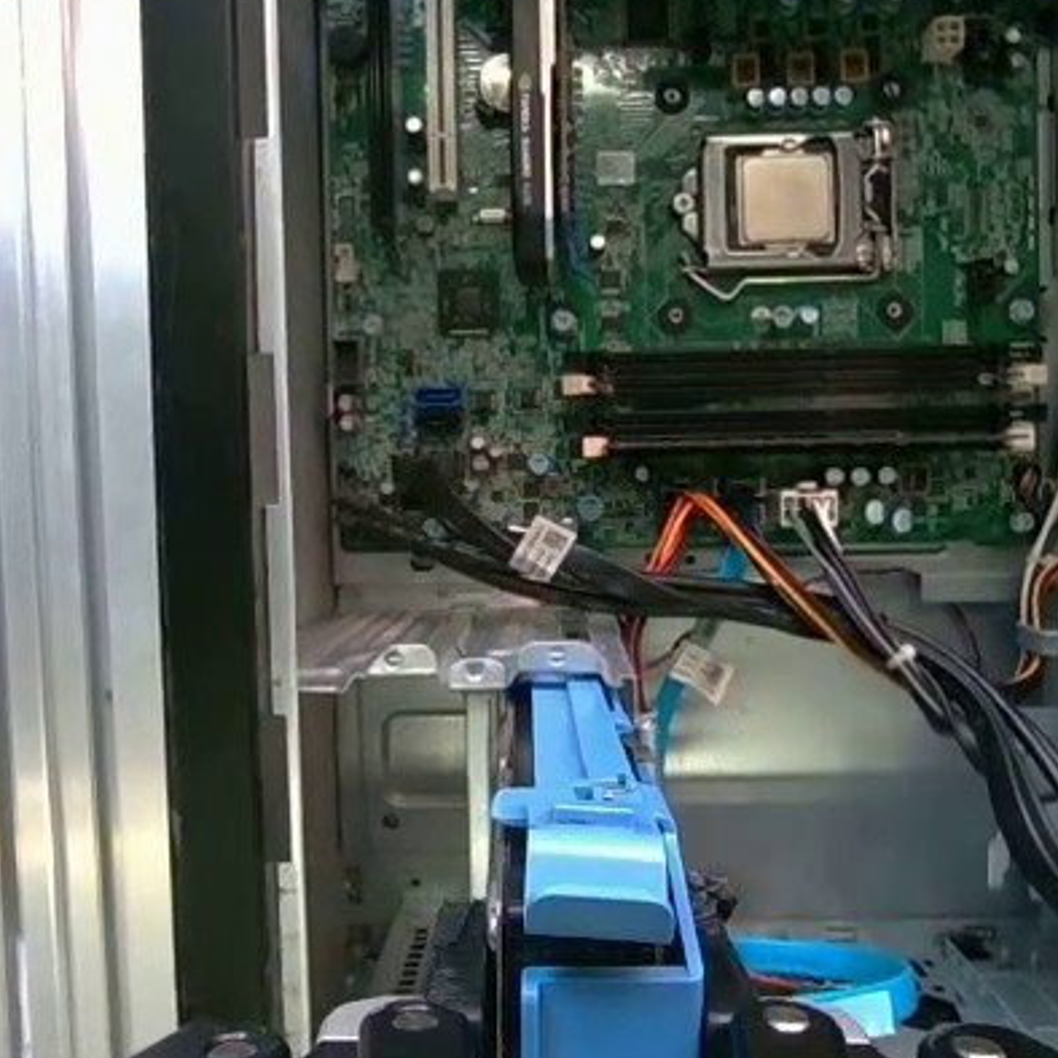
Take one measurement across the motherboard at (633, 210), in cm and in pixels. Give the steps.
Physical size ≈ 24.6 cm
Opposite edges: (328, 210), (1043, 210)
Apparent size = 1043 - 328 = 715 px
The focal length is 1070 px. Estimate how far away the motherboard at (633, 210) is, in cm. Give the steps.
Distance from the camera = focal length × physical size / apparent size = 1070 × 24.6 / 715 = 36.8 cm
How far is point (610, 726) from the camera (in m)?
0.182
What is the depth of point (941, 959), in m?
0.374
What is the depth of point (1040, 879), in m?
0.267
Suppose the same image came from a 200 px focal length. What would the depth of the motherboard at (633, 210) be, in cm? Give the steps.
Distance from the camera = focal length × physical size / apparent size = 200 × 24.6 / 715 = 6.9 cm
